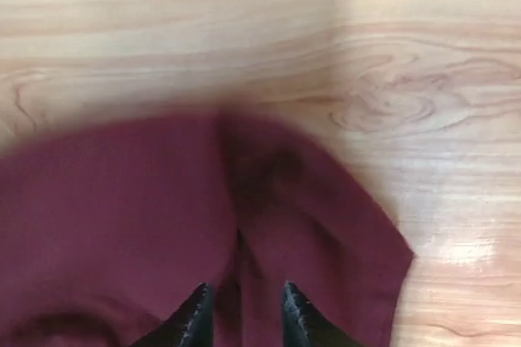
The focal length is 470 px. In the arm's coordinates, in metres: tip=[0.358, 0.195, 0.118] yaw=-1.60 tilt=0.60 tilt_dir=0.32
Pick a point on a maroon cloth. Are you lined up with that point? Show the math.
Maroon cloth: at (33, 259)
Spot straight below the gripper: (291, 217)
Error right in the image ~ -0.146 m
Error up in the image ~ -0.031 m
Image right, in the arm's axes = (cos(yaw), sin(yaw)) = (cos(-1.60), sin(-1.60)) = (-0.029, -1.000)
Image up, in the arm's axes = (-sin(yaw), cos(yaw)) = (1.000, -0.029)
Move = error right * image right + error up * image up = -0.146 * (-0.029, -1.000) + (-0.031) * (1.000, -0.029) = (-0.027, 0.147) m
Target = tip + move = (0.358, 0.195) + (-0.027, 0.147) = (0.331, 0.342) m
Distance to move = sqrt((-0.027)**2 + 0.147**2) = 0.149 m
Lined up (within 0.02 m)? 0.149 >= 0.02, so no
